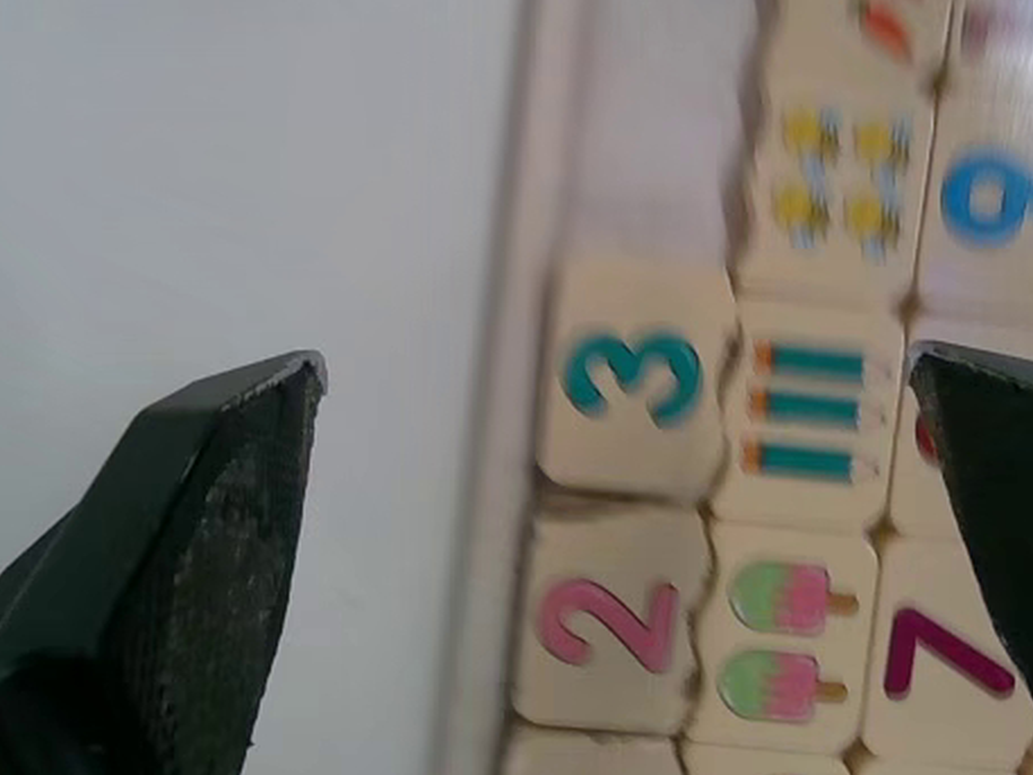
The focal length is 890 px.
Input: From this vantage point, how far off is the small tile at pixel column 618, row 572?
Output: 0.138 meters
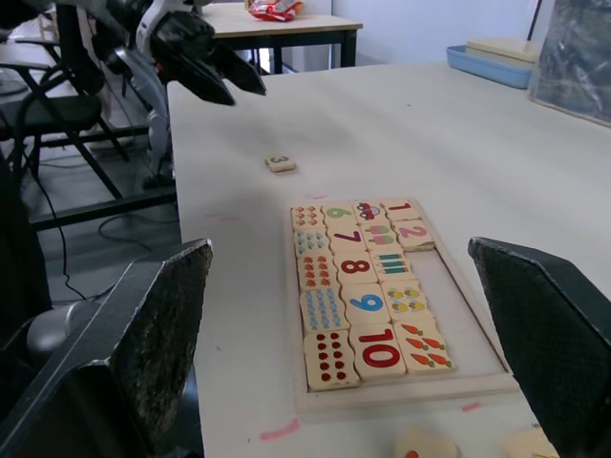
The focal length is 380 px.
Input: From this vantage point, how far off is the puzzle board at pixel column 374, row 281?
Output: 0.265 meters
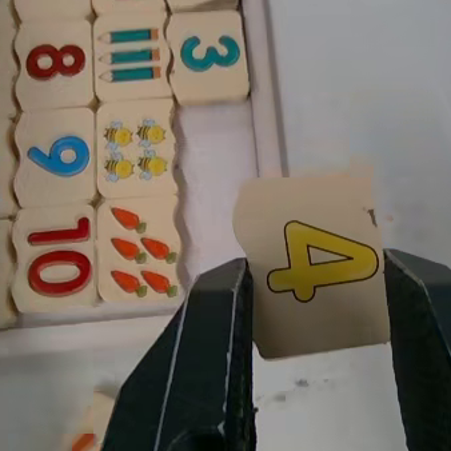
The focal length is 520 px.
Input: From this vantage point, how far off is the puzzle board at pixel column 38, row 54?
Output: 0.188 meters
